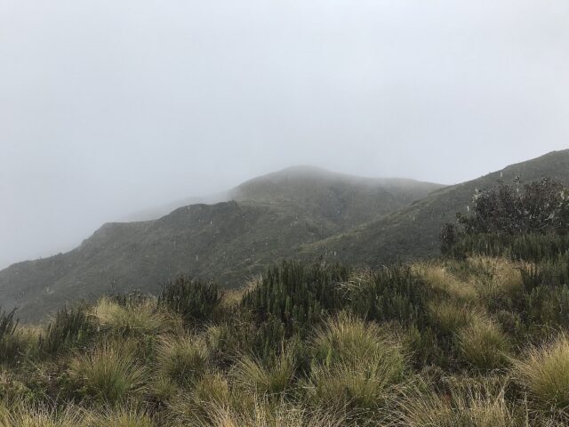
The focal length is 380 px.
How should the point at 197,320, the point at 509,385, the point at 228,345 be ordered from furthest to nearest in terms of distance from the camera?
the point at 197,320 > the point at 228,345 > the point at 509,385

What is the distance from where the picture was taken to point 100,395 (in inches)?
174

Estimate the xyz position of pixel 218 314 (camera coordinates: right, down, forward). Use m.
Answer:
(-1.37, 2.09, 7.98)

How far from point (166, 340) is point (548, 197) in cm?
1794

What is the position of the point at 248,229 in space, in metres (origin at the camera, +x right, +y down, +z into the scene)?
(-7.24, 3.13, 77.25)

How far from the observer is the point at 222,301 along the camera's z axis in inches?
341

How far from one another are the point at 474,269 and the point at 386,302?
3975 millimetres

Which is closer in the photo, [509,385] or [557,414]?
[557,414]

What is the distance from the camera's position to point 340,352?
4.92 meters

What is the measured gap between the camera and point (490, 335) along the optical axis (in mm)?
5094

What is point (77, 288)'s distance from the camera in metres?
65.6

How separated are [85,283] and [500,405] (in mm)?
74827

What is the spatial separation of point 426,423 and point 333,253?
4339cm

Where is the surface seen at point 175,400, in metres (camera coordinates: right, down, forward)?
(-1.23, 2.11, 4.34)

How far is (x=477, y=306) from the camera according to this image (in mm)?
6613

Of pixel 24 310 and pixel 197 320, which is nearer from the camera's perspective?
pixel 197 320

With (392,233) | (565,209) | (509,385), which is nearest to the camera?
(509,385)

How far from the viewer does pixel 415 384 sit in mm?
4250

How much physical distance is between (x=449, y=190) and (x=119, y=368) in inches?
2324

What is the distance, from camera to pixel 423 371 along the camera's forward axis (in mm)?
4582

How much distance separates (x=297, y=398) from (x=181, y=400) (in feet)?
4.15

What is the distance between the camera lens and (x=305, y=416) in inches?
141

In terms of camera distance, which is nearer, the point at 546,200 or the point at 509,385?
the point at 509,385
